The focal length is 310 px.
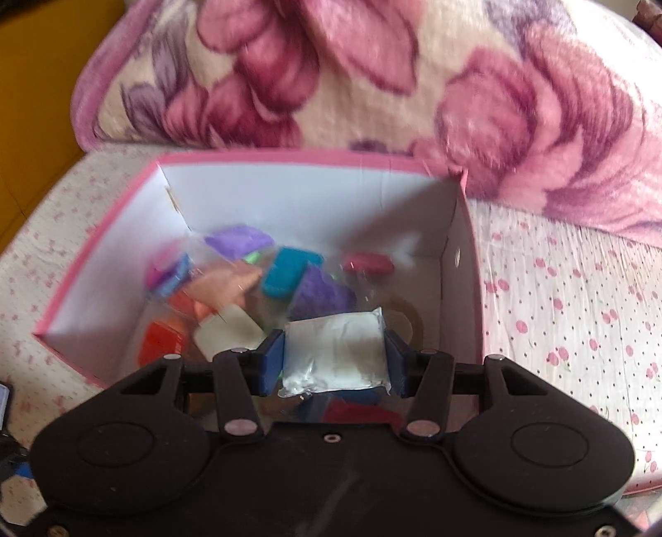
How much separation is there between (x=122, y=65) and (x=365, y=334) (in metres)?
0.67

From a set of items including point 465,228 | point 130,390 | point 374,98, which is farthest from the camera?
point 374,98

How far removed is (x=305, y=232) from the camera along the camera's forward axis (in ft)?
0.95

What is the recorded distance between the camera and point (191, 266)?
247mm

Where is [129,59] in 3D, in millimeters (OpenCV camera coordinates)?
(-397, -407, 398)

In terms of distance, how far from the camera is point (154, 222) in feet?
0.88

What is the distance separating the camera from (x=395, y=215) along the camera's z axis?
252 mm

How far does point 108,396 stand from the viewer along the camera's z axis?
0.174 feet

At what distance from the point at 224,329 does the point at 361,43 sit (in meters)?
0.30

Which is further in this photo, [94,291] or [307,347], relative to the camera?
[94,291]

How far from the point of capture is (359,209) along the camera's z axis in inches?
10.04

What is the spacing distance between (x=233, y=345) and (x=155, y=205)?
0.17m

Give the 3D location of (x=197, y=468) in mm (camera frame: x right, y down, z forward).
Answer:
(-24, 36, 43)

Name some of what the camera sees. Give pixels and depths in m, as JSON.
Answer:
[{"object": "pink box", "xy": [264, 159], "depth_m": 0.235}]

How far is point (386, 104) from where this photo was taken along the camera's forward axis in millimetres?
281

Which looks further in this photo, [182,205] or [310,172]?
[182,205]

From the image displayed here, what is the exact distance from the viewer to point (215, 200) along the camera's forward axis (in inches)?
11.01

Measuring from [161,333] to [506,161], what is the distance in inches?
14.02
